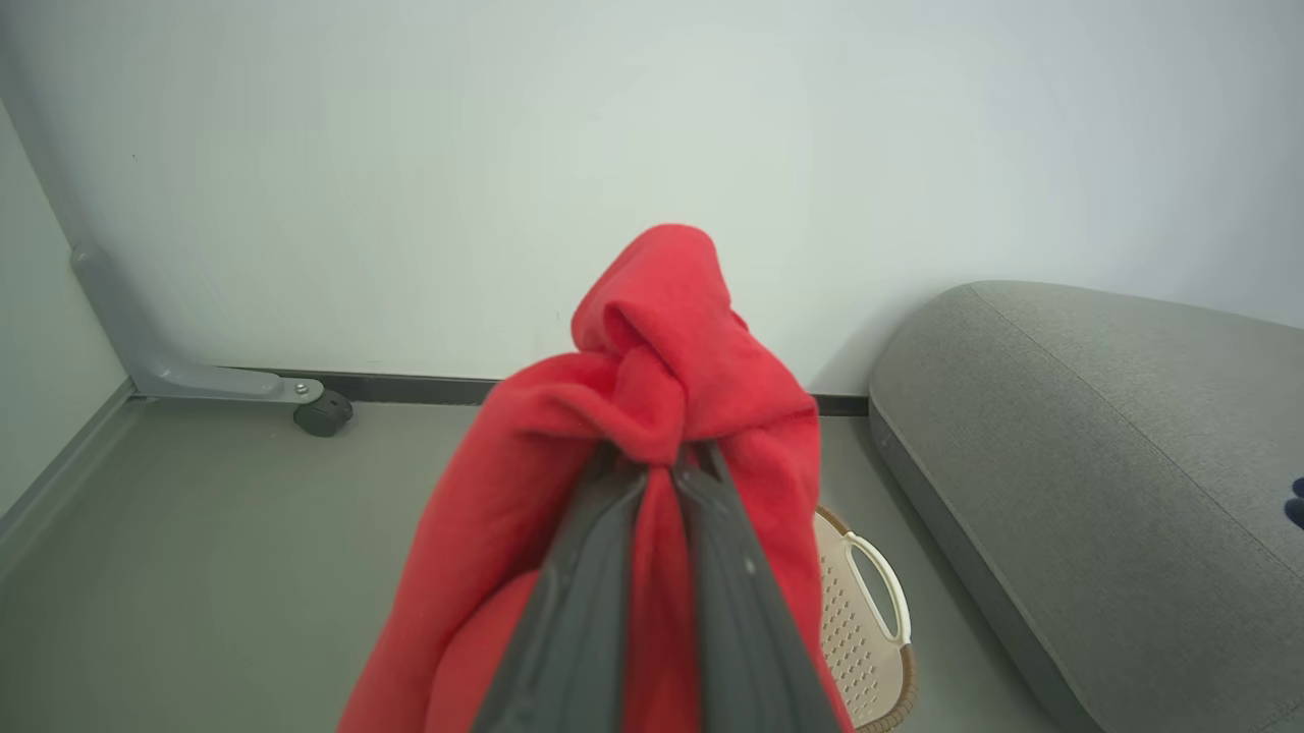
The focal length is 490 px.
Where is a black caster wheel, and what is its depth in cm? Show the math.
Pixel: (323, 415)
Opposite edges: (305, 431), (341, 396)
Size in pixels = √((341 - 305)² + (431 - 396)²) = 50 px
Physical size ≈ 6.4 cm
Depth = focal length × physical size / size in pixels = 490 × 6.4 / 50 = 62.7 cm
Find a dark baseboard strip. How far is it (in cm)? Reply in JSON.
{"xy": [369, 388], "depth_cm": 68.1}
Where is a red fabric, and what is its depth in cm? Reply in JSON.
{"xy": [672, 380], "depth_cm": 9.1}
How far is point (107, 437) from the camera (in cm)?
53.9
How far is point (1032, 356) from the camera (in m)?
0.549
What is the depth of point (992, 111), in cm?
57.3
